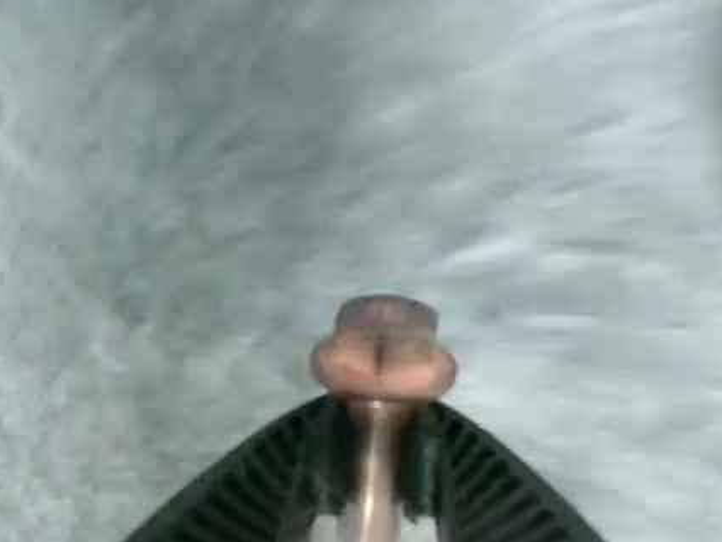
The distance between the lens and the bolt at column 381, row 350 is 4.8 inches.
The direct distance between pixel column 298, row 337 and the bolt at column 381, row 350 works out to 2.9 inches.
The distance from pixel column 33, row 70 to pixel column 301, row 160 is 2.7 inches.
Between pixel column 614, row 206 and pixel column 238, row 50, the distance is 3.9 inches.
Pixel column 357, row 89 appears at a camera distance of 7.3 inches.
By my estimate, pixel column 614, row 206 is 7.1 inches from the camera.
